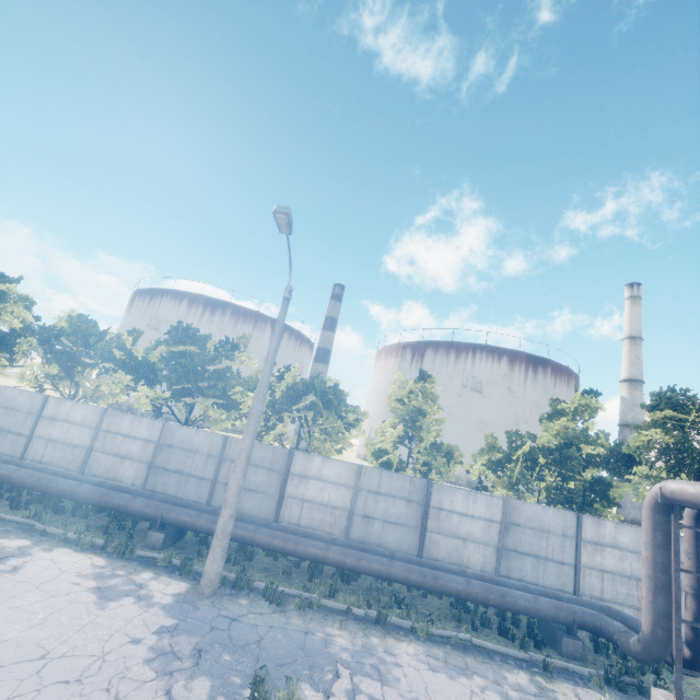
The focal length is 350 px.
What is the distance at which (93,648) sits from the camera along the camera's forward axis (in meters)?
6.53

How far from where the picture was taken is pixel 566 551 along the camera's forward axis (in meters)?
13.3

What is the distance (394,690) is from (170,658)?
14.7 feet

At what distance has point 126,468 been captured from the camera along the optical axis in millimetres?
14930

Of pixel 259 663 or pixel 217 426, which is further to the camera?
pixel 217 426

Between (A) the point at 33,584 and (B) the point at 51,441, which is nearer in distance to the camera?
(A) the point at 33,584

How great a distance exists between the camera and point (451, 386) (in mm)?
77688

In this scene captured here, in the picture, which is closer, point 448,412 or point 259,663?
point 259,663

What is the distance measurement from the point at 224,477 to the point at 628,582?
628 inches

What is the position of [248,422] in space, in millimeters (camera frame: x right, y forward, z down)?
(-2952, 10211, 2122)

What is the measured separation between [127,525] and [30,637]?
6.15 m

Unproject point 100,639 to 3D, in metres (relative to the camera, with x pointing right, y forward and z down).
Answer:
(-4.85, 6.79, 5.61)

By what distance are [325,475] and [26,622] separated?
929 centimetres

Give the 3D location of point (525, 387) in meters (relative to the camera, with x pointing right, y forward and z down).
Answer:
(38.02, 75.81, 8.17)

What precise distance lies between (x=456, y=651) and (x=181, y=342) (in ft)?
50.9

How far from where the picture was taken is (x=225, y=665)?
671cm

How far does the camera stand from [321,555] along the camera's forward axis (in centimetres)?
1098

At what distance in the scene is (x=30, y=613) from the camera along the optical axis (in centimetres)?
710

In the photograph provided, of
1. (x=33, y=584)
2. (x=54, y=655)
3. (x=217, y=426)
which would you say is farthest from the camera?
(x=217, y=426)

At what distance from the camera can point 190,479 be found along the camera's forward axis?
47.9 feet

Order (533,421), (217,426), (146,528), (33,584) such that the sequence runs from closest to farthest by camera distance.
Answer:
(33,584), (146,528), (217,426), (533,421)

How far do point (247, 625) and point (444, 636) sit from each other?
5.40m

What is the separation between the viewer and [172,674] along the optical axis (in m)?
6.31
